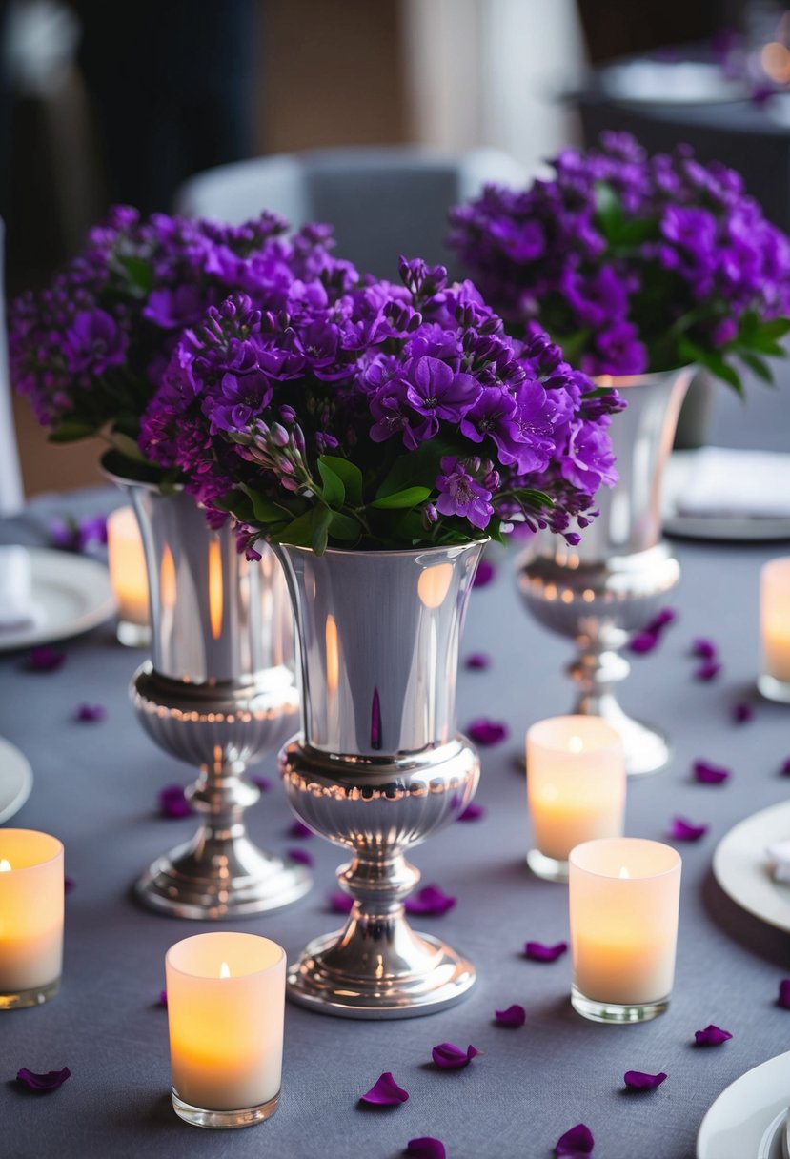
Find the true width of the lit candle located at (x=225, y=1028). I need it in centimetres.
about 4.6 centimetres
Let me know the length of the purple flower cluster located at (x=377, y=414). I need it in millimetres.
about 192 millimetres
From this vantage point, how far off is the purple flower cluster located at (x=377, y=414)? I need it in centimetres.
about 100.2 centimetres
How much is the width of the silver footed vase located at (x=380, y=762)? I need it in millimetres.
about 89 millimetres
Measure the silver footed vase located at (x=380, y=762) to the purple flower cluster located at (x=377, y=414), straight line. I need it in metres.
about 0.169 metres
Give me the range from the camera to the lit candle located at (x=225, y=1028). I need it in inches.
about 38.9 inches
